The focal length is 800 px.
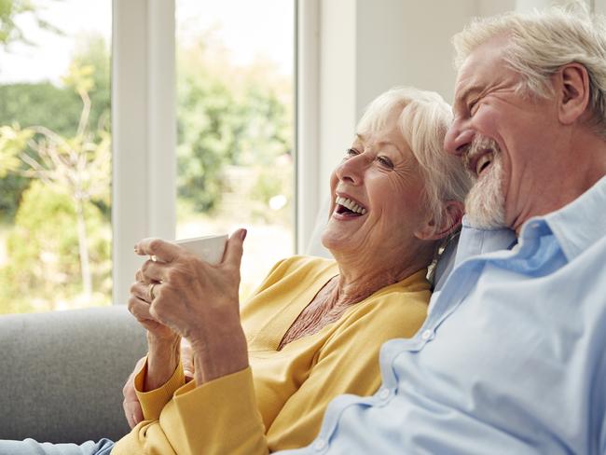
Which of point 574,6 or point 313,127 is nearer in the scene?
point 574,6

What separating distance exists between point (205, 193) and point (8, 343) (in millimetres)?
1074

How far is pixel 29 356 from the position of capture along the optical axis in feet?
6.57

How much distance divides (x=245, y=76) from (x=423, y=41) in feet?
2.19

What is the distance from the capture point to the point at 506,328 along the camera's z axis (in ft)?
3.77

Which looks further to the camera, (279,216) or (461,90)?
(279,216)

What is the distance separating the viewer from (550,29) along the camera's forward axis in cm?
144

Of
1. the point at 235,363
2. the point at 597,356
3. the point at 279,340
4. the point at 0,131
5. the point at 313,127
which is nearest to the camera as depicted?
the point at 597,356

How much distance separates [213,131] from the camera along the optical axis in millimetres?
2930

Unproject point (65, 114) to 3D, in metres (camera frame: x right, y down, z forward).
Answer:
(-0.80, -0.38, 2.69)

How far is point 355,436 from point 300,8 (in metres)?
2.13

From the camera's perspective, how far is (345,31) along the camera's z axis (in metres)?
2.81

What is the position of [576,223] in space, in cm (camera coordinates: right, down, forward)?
(41, -1, 121)

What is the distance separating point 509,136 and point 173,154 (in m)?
1.63

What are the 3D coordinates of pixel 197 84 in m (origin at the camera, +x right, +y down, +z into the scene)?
(-0.38, -0.52, 2.88)

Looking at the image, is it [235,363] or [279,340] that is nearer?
[235,363]

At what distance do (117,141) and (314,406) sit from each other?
1613 millimetres

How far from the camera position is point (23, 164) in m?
2.65

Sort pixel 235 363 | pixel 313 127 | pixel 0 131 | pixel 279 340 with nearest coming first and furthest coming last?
pixel 235 363 → pixel 279 340 → pixel 0 131 → pixel 313 127

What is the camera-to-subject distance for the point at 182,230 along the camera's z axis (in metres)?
2.88

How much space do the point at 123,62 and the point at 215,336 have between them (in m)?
1.65

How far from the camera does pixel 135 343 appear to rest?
212 centimetres

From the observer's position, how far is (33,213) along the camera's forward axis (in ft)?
8.75
